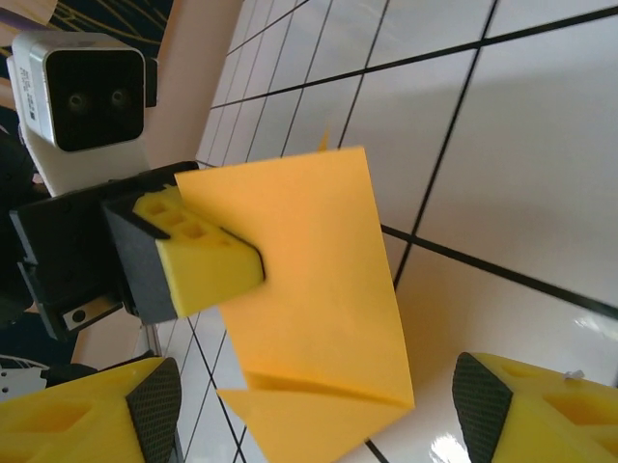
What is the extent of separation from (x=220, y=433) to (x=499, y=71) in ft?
1.113

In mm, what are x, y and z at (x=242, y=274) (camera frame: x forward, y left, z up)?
(149, 26, -15)

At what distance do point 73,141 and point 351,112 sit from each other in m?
0.178

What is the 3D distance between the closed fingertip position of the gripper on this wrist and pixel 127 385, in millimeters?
42

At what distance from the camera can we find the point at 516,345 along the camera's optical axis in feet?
0.447

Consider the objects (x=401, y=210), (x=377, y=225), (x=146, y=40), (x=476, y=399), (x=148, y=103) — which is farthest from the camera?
(x=146, y=40)

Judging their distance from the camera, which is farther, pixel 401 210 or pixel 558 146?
pixel 401 210

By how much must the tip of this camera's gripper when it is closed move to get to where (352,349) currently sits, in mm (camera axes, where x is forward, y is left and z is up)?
(44, -14, -7)

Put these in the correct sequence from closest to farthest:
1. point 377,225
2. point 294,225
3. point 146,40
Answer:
1. point 377,225
2. point 294,225
3. point 146,40

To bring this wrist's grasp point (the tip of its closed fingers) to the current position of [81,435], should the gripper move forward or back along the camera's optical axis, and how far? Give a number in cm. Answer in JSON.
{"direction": "back", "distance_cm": 3.4}

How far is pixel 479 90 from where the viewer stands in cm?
17.7

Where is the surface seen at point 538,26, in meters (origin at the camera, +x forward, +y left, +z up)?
(0.158, -0.096, 0.088)

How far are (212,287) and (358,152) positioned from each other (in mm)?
80

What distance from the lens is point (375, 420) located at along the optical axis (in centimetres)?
14.7

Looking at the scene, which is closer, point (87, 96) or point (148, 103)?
point (87, 96)

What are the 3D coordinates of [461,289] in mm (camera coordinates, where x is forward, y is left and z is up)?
(161, -65, -23)

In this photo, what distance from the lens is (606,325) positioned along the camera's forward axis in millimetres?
115

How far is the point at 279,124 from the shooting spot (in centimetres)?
38.7

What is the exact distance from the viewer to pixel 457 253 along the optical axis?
16.7 cm

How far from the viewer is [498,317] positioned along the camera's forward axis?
0.144 metres

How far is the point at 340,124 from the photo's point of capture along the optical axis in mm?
280

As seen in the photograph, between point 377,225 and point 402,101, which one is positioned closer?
point 377,225

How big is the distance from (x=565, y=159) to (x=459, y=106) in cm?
6.4

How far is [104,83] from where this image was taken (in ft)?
0.513

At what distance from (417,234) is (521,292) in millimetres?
60

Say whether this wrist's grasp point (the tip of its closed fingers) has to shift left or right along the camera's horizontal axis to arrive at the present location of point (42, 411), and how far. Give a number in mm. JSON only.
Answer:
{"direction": "left", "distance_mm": 51}

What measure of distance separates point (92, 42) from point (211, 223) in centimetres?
8.5
